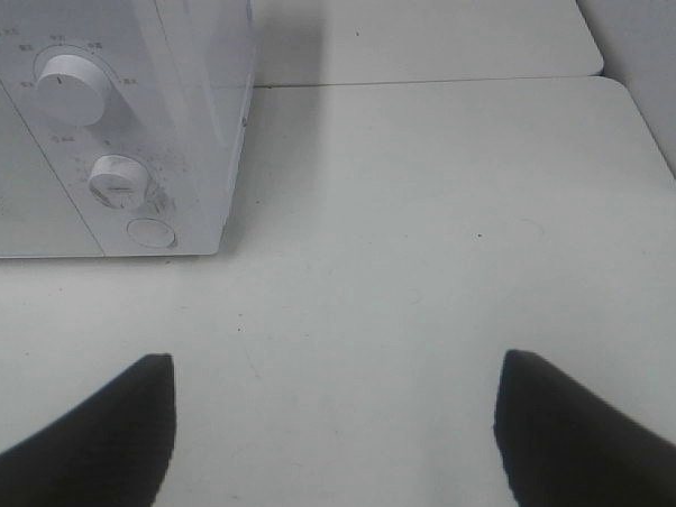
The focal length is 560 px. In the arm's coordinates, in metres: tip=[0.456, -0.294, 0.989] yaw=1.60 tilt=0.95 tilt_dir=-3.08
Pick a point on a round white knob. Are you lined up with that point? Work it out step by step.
Round white knob: at (72, 84)
Going straight down, the gripper lands: below the image
Gap right in the image ≈ -0.143 m
Gap up in the image ≈ 0.206 m
Image right, in the arm's axes = (cos(yaw), sin(yaw)) = (cos(1.60), sin(1.60)) = (-0.029, 1.000)
Image up, in the arm's axes = (-sin(yaw), cos(yaw)) = (-1.000, -0.029)
Move = gap right × image right + gap up × image up = -0.143 × (-0.029, 1.000) + 0.206 × (-1.000, -0.029) = (-0.202, -0.149) m
New position = tip + move = (0.456, -0.294) + (-0.202, -0.149) = (0.254, -0.443) m
Distance to move = √((-0.202)² + (-0.149)²) = 0.251 m
Lined up (within 0.02 m)? 0.251 ≥ 0.02, so no
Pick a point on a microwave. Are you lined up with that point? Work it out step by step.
Microwave: at (112, 101)
Going straight down, the gripper lands: below the image
Gap right in the image ≈ -0.132 m
Gap up in the image ≈ 0.220 m
Image right, in the arm's axes = (cos(yaw), sin(yaw)) = (cos(1.60), sin(1.60)) = (-0.029, 1.000)
Image up, in the arm's axes = (-sin(yaw), cos(yaw)) = (-1.000, -0.029)
Move = gap right × image right + gap up × image up = -0.132 × (-0.029, 1.000) + 0.220 × (-1.000, -0.029) = (-0.216, -0.138) m
New position = tip + move = (0.456, -0.294) + (-0.216, -0.138) = (0.240, -0.432) m
Distance to move = √((-0.216)² + (-0.138)²) = 0.256 m
Lined up (within 0.02 m)? 0.256 ≥ 0.02, so no
